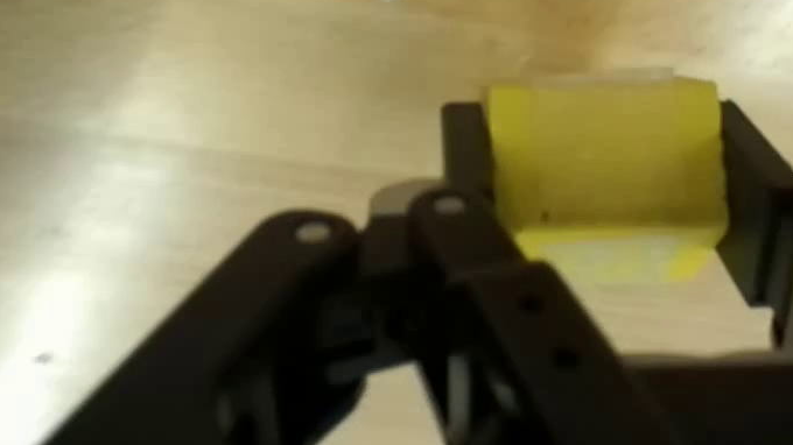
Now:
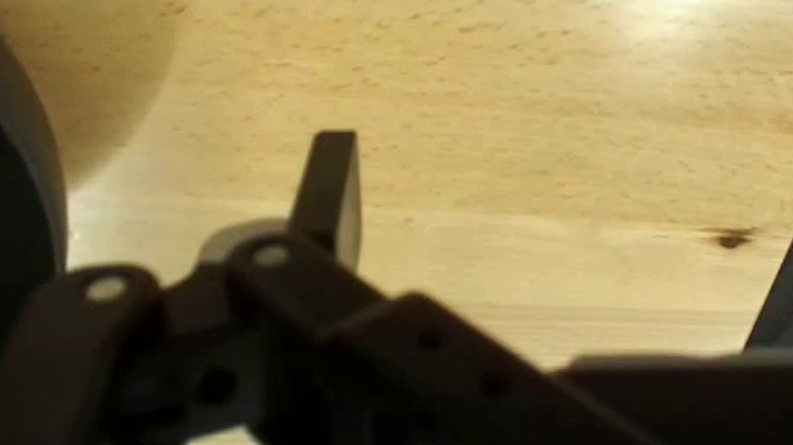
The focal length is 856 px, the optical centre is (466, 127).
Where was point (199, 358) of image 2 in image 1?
on the gripper
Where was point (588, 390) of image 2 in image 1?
on the gripper
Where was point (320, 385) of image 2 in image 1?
on the gripper
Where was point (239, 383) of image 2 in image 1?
on the gripper
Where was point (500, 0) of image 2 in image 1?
out of view
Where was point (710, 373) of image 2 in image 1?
on the gripper
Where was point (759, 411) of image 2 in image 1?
on the gripper
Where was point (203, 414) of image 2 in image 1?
on the gripper
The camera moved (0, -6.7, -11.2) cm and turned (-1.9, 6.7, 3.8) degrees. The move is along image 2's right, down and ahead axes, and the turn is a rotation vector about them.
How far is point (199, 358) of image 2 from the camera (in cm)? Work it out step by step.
Match in image 1: it moves with the camera, so can't triangulate
Depth ≈ 11.0 cm
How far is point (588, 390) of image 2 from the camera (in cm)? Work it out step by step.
Match in image 1: it moves with the camera, so can't triangulate
Depth ≈ 8.8 cm
